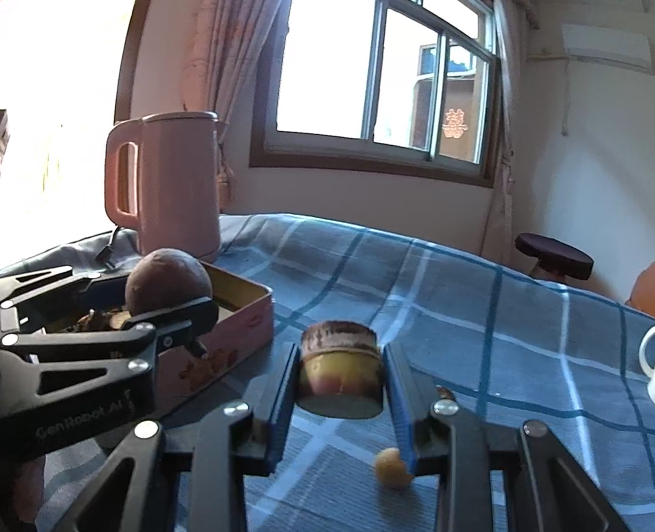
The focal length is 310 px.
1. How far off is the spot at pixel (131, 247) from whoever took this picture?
0.45 m
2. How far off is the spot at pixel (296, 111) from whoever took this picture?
1.26 m
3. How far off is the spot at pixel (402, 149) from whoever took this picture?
1.61 m
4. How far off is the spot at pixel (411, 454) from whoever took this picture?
0.06 m
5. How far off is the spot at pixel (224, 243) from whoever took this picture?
0.50 m
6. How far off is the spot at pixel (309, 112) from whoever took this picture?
1.30 m
